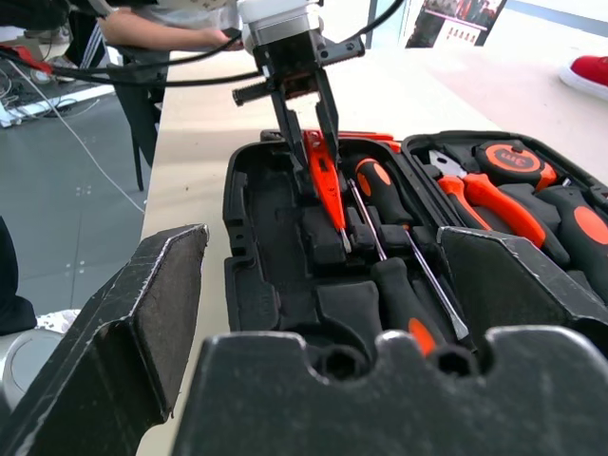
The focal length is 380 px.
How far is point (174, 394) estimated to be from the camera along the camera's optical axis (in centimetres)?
7.0

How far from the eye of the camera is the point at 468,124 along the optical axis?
44.5cm

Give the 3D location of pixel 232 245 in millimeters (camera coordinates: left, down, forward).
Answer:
(39, 12, 218)

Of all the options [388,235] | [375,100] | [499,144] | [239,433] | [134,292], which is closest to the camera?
[239,433]

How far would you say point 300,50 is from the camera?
24.4cm

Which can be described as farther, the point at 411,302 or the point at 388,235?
the point at 388,235

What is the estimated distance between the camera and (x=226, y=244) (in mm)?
265

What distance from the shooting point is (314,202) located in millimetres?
283

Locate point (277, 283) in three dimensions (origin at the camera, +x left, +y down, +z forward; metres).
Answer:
(0.013, 0.034, 0.218)

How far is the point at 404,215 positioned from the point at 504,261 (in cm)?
18.8

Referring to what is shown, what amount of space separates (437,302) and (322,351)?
0.584ft

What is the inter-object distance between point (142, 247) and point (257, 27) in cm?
20.0

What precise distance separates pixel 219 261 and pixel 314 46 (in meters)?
0.154

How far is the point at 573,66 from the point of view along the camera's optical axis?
0.567 meters

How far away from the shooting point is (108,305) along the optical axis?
0.061 metres

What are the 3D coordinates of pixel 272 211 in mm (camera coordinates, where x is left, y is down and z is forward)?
(20, -9, 275)

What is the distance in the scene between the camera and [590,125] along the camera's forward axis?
1.512ft

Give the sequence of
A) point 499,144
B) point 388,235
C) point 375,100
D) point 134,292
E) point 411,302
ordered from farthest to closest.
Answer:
1. point 375,100
2. point 499,144
3. point 388,235
4. point 411,302
5. point 134,292

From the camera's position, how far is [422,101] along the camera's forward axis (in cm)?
49.6

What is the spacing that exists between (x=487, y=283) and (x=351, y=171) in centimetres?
24.0

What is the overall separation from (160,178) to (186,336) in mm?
274

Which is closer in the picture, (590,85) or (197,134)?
(197,134)

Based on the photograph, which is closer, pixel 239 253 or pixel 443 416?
pixel 443 416
